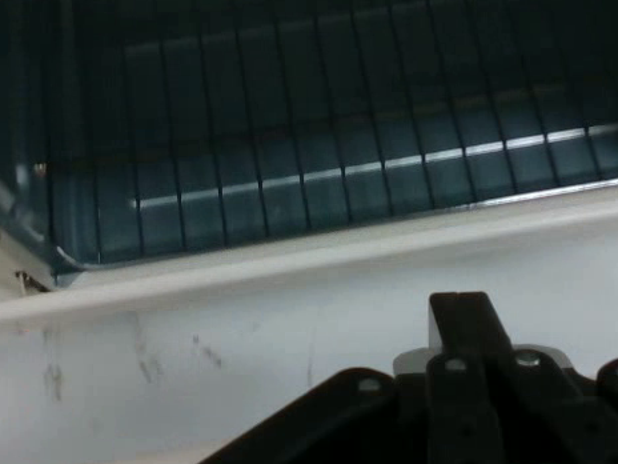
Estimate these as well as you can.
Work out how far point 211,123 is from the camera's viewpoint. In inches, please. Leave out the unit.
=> 20.2
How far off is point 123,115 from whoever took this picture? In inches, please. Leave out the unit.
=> 20.4
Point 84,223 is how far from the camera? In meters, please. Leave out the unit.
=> 0.480
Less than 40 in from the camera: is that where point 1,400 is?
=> yes
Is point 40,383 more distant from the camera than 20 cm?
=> yes
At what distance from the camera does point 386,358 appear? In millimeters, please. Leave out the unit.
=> 480
